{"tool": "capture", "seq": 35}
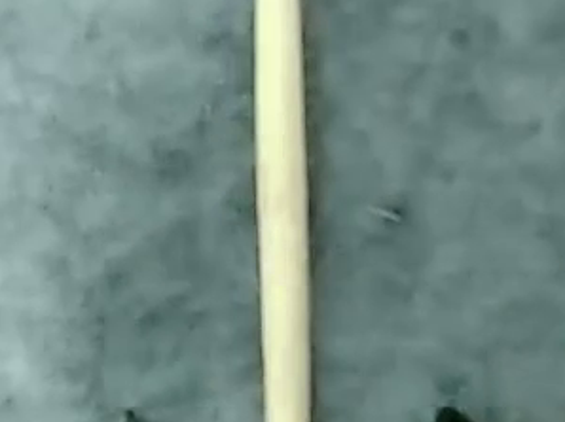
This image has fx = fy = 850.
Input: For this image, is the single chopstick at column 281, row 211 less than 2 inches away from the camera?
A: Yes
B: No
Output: B
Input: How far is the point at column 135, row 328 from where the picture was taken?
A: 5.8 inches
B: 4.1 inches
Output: B
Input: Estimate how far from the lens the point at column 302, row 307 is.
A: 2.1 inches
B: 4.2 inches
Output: B
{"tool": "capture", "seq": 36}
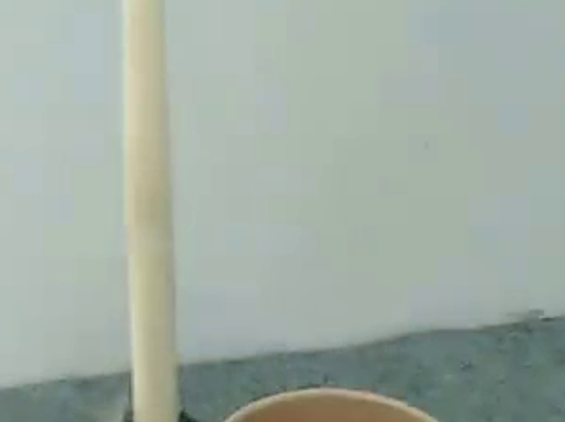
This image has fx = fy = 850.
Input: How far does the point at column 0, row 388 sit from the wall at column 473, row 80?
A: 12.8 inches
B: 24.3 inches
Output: A
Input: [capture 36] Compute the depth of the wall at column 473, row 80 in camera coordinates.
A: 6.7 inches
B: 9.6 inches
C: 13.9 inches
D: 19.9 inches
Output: D
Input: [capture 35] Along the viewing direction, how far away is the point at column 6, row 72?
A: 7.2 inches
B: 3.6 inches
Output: B
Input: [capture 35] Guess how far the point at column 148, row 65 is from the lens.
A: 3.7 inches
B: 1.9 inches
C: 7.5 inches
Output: A
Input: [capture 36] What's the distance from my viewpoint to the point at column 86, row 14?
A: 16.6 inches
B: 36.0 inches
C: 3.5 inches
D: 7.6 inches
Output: A
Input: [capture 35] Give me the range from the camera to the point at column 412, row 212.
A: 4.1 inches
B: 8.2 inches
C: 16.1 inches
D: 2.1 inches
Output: A
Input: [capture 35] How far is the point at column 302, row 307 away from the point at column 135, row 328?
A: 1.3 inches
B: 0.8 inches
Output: B
